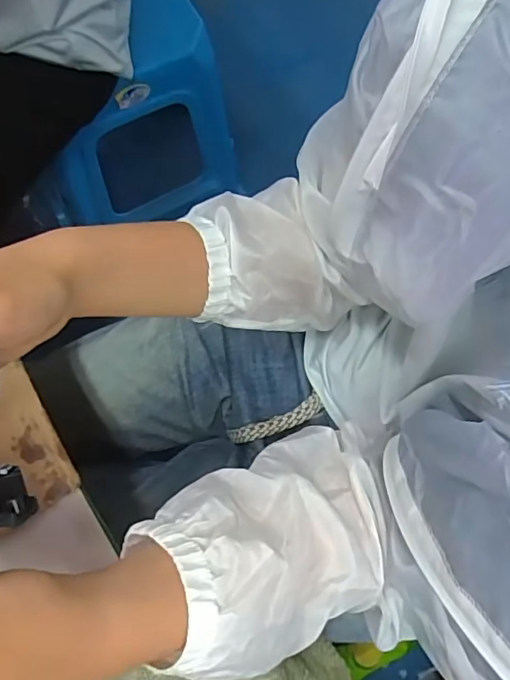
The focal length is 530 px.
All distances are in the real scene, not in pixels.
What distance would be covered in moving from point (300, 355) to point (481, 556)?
0.252 m

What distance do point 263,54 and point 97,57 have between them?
993 millimetres

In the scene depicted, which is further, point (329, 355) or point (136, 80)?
point (136, 80)

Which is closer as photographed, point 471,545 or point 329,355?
point 471,545

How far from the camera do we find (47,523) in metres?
0.328

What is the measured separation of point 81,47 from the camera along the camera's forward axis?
0.594m

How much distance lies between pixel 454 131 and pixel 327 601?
10.57 inches

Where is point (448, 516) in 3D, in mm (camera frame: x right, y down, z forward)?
(98, 88, 266)

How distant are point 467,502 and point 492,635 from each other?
0.184 feet

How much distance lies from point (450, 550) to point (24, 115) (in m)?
0.689

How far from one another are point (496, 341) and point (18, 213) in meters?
0.746

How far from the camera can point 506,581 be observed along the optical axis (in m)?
0.232

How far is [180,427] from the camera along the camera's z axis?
0.529 meters

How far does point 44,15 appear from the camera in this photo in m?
0.544

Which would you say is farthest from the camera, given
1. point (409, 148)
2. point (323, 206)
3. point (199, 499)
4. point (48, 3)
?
point (48, 3)

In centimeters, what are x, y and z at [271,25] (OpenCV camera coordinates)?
(4.7, -88.6, 144.2)

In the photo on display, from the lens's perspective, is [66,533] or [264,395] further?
[264,395]

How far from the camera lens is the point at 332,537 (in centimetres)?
32.5

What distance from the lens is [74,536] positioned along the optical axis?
0.330 m

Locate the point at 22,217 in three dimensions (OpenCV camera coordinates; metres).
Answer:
(-0.364, -0.194, 0.822)

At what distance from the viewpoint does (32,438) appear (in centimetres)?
33.9

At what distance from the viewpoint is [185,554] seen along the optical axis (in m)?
0.279

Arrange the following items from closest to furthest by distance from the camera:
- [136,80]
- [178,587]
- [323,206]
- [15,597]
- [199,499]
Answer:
[15,597], [178,587], [199,499], [323,206], [136,80]
